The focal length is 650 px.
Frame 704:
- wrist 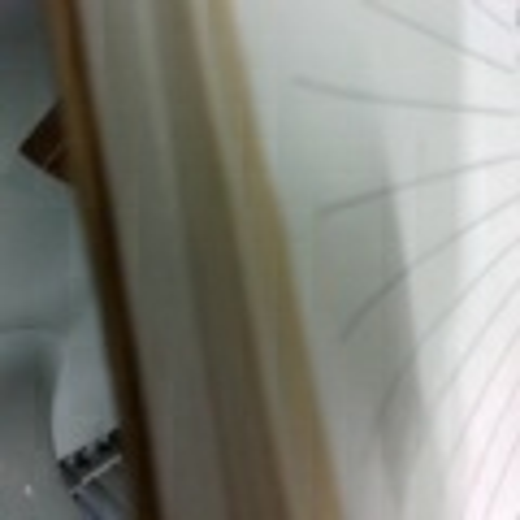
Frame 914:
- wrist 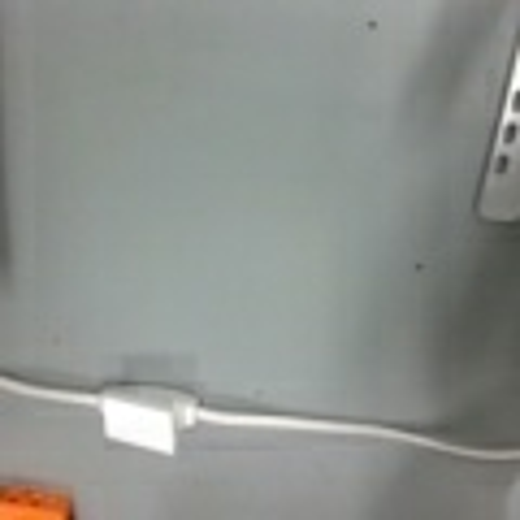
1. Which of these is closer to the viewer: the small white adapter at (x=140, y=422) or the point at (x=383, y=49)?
the point at (x=383, y=49)
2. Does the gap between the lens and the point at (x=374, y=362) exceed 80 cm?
nope
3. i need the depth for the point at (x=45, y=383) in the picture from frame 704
approximately 33.7 cm
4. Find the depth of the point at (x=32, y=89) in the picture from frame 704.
approximately 22.1 cm
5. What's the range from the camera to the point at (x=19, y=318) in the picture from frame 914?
approximately 38.5 cm
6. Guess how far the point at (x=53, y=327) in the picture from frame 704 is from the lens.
approximately 32.8 cm
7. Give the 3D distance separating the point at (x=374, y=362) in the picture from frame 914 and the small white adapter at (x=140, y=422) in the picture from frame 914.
approximately 14.0 cm
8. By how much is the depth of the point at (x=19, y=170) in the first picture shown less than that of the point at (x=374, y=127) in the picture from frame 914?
7.5 cm
